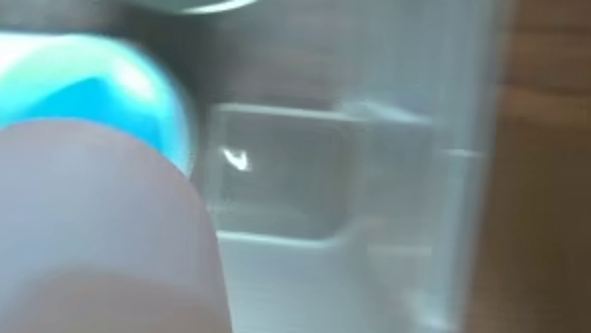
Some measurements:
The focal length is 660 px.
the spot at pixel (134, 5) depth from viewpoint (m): 0.327
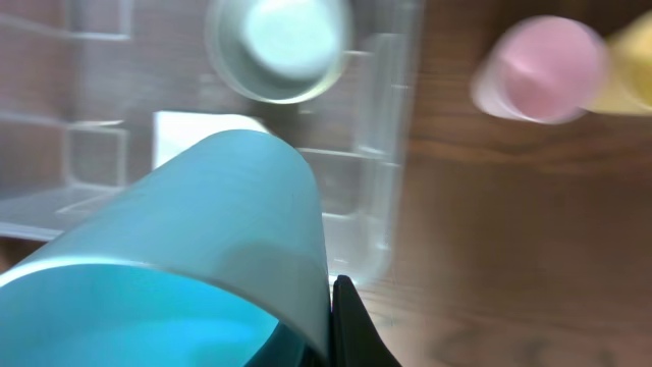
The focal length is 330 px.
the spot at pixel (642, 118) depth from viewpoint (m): 0.317
